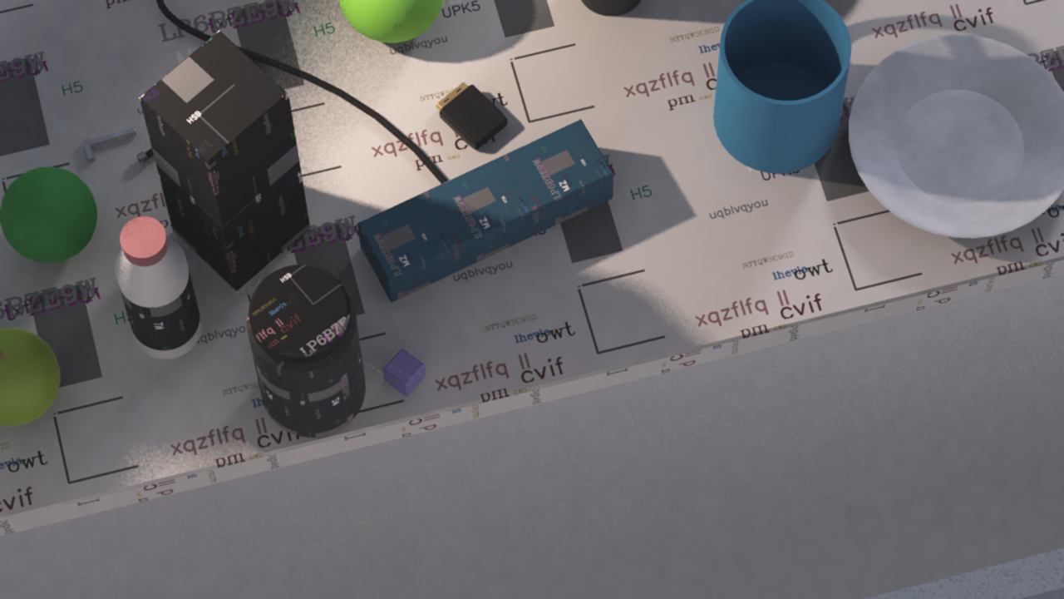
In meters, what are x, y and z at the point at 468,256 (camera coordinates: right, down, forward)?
(-0.044, -0.030, 2.227)

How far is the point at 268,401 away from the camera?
2.159 metres

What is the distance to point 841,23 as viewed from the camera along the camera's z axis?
7.223ft

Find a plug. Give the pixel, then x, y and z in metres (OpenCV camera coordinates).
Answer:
(471, 115), at (-0.043, -0.130, 2.278)

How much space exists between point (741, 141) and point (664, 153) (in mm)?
61

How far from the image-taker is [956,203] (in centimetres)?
225.4

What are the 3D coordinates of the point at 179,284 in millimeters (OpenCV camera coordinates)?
(-233, -10, 2129)

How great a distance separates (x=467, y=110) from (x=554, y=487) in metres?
0.626

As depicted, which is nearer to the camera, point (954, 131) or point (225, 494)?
point (954, 131)

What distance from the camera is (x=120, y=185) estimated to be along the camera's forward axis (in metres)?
2.270

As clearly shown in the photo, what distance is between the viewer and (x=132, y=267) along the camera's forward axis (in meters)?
2.106

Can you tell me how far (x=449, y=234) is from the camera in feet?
7.243

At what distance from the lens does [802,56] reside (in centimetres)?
228.5

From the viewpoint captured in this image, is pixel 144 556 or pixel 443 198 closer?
pixel 443 198

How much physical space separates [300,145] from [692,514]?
2.233 feet

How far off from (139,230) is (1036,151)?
2.090ft

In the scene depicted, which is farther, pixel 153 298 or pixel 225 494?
pixel 225 494

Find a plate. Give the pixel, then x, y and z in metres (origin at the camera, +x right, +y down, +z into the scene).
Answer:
(960, 136), at (0.303, -0.115, 2.276)

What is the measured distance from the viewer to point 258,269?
2.236 meters
